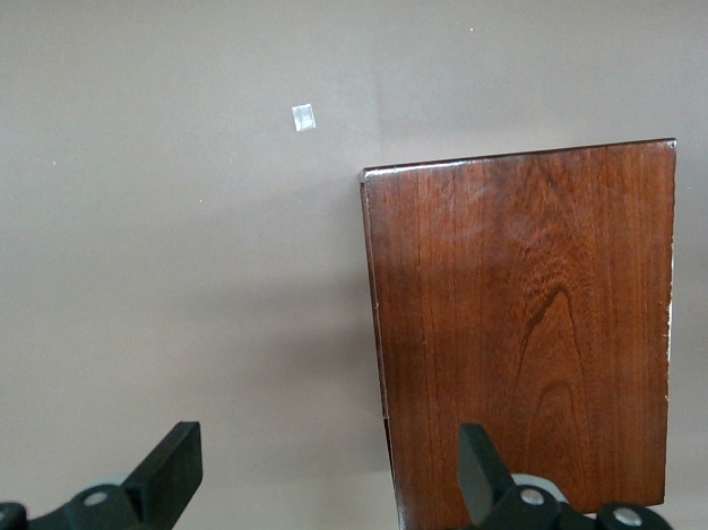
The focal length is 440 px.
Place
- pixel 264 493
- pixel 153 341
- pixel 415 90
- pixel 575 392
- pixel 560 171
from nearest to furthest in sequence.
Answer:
pixel 560 171 → pixel 575 392 → pixel 415 90 → pixel 153 341 → pixel 264 493

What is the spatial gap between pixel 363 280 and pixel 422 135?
7.86 inches

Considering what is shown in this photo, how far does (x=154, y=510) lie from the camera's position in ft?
0.389

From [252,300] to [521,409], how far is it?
352mm

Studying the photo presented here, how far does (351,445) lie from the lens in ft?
2.030

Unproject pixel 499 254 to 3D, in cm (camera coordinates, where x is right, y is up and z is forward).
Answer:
(12.1, 0.8, 36.5)

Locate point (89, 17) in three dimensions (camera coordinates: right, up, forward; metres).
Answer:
(-0.310, 0.291, 0.515)

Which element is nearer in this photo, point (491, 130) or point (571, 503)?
point (571, 503)

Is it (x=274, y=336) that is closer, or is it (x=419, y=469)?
(x=419, y=469)

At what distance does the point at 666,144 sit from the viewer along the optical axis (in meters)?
0.352

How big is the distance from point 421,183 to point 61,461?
2.074 ft

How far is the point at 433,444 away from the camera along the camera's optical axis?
395mm

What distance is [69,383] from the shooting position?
593 millimetres

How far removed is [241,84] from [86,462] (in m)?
0.559

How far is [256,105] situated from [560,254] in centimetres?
38.7

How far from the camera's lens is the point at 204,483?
0.623 meters

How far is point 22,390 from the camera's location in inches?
23.34

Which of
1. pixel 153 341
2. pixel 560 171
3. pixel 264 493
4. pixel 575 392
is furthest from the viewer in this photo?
pixel 264 493

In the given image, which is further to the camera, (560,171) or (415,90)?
(415,90)

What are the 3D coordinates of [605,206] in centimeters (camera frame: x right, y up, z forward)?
(20.9, 4.9, 36.0)

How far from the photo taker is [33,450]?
0.608m

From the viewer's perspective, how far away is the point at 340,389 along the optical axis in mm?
603

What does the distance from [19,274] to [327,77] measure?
1.533 feet
